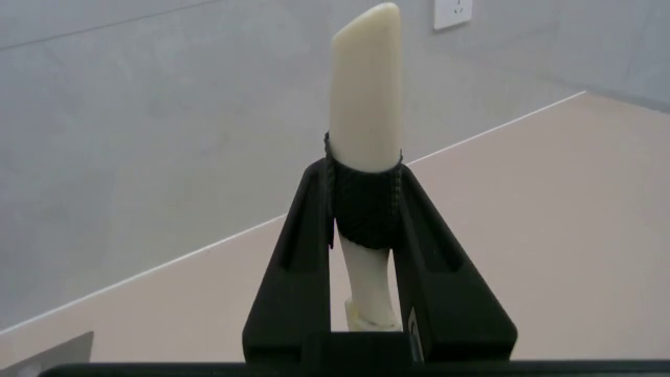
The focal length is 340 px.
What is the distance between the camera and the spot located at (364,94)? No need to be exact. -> 82 mm
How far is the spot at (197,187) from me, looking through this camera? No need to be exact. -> 595 mm
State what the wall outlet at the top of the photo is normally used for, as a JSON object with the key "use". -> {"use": "supplying power to electrical devices"}
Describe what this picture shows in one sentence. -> A black gripper holds a long off-white object upright above a plain pale surface, with a grey wall and a white power outlet behind it.
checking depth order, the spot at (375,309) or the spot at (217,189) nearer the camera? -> the spot at (375,309)
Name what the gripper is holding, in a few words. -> a long off-white object
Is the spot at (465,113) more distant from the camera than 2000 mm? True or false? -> false
